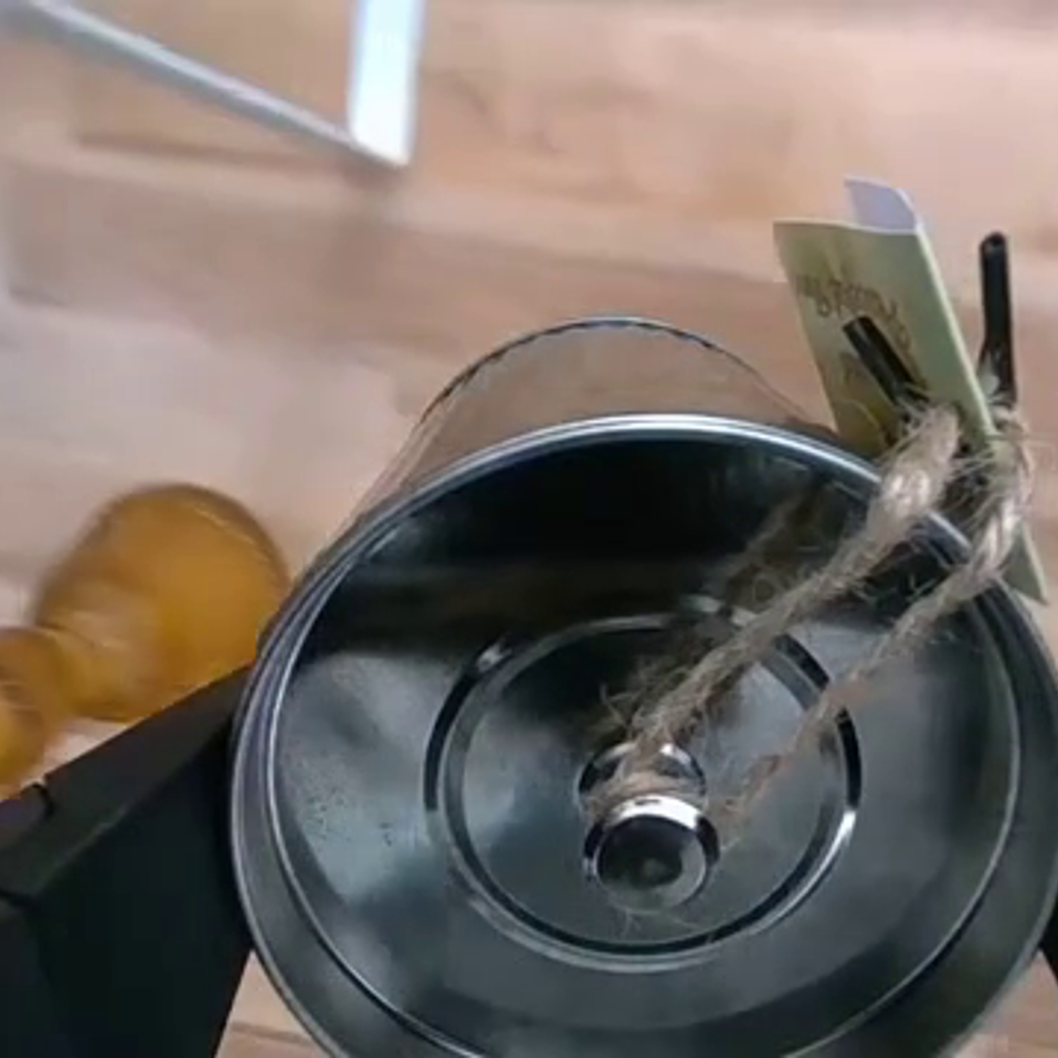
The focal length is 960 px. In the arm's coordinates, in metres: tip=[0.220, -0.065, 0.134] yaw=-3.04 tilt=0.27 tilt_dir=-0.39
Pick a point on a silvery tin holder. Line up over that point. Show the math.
Silvery tin holder: at (515, 912)
Where the gripper would land: (649, 695)
Gap right in the image ≈ -0.010 m
Gap up in the image ≈ -0.015 m
Image right, in the arm's axes = (cos(yaw), sin(yaw)) = (cos(-3.04), sin(-3.04)) = (-0.995, -0.101)
Image up, in the arm's axes = (-sin(yaw), cos(yaw)) = (0.101, -0.995)
Move = gap right × image right + gap up × image up = -0.010 × (-0.995, -0.101) + (-0.015) × (0.101, -0.995) = (0.008, 0.016) m
Goal = tip + move = (0.220, -0.065) + (0.008, 0.016) = (0.228, -0.049) m
Distance to move = √(0.008² + 0.016²) = 0.018 m
Lined up before moving (within 0.02 m)? 0.018 < 0.02, so yes
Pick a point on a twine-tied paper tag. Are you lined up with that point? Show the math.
Twine-tied paper tag: at (894, 295)
Where the gripper would land: (649, 695)
Gap right in the image ≈ 0.022 m
Gap up in the image ≈ 0.044 m
Image right, in the arm's axes = (cos(yaw), sin(yaw)) = (cos(-3.04), sin(-3.04)) = (-0.995, -0.101)
Image up, in the arm's axes = (-sin(yaw), cos(yaw)) = (0.101, -0.995)
Move = gap right × image right + gap up × image up = 0.022 × (-0.995, -0.101) + 0.044 × (0.101, -0.995) = (-0.017, -0.046) m
Goal = tip + move = (0.220, -0.065) + (-0.017, -0.046) = (0.203, -0.111) m
Distance to move = √((-0.017)² + (-0.046)²) = 0.049 m
Lined up (within 0.02 m)? 0.049 ≥ 0.02, so no
